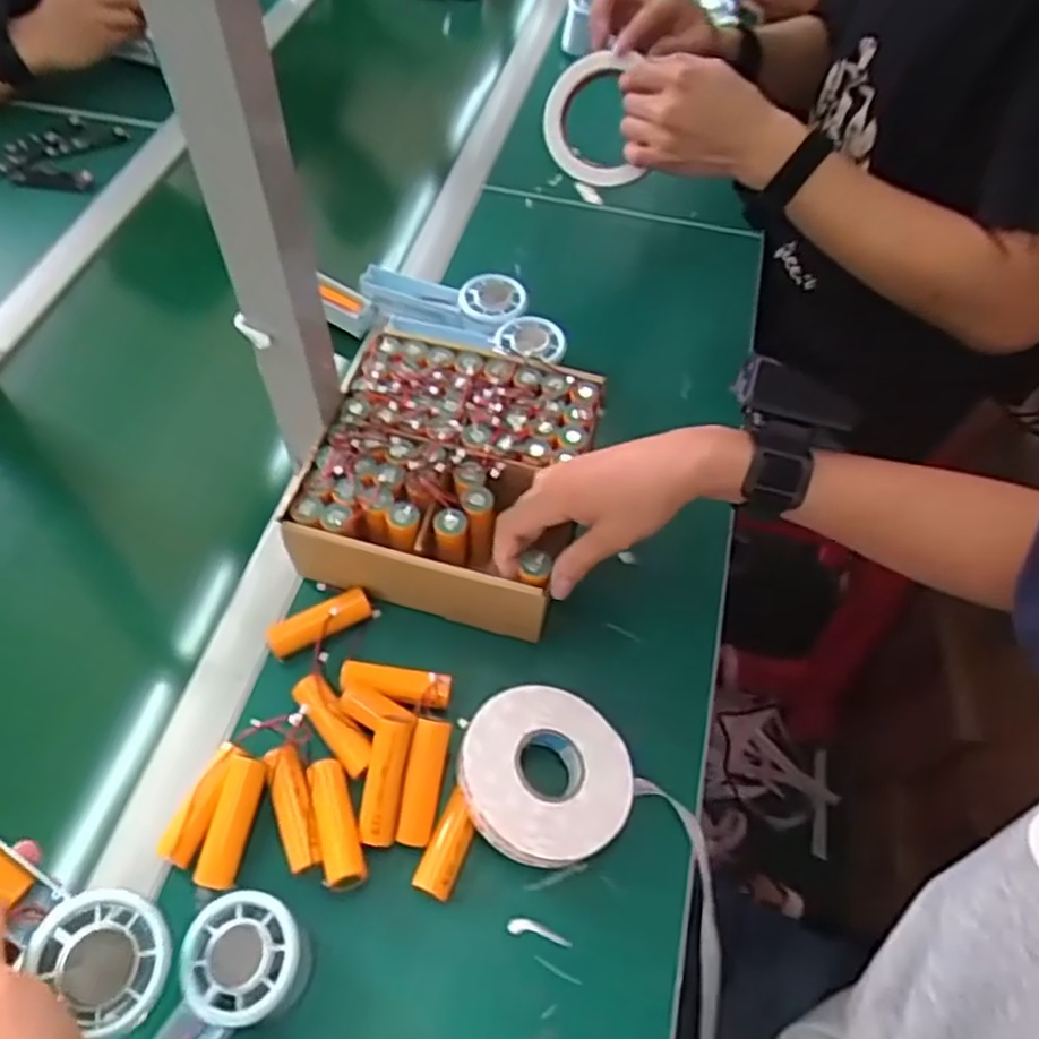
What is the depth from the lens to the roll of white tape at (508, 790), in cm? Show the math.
Edge pixels: (545, 686), (545, 869)
True size across the line of sight ≈ 11.1 cm
Size in the image = 869 − 686 = 183 px
Focal length ≈ 790 px
Depth = focal length × true size / size in the image = 790 × 11.1 / 183 = 47.9 cm
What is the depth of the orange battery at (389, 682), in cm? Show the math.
Edge pixels: (339, 675), (451, 694)
True size across the line of sight ≈ 7.4 cm
Size in the image = √((451 − 339)² + (694 − 675)²) = 114 px
Depth = focal length × true size / size in the image = 790 × 7.4 / 114 = 51.3 cm
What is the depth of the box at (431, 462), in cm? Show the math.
Edge pixels: (276, 520), (545, 592)
True size across the line of sight ≈ 20.5 cm
Size in the image = √((545 − 276)² + (592 − 520)²) = 278 px
Depth = focal length × true size / size in the image = 790 × 20.5 / 278 = 58.3 cm
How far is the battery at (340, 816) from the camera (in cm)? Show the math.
Edge pixels: (322, 758), (348, 888)
True size across the line of sight ≈ 7.7 cm
Size in the image = √((348 − 322)² + (888 − 758)²) = 133 px
Depth = focal length × true size / size in the image = 790 × 7.7 / 133 = 45.7 cm
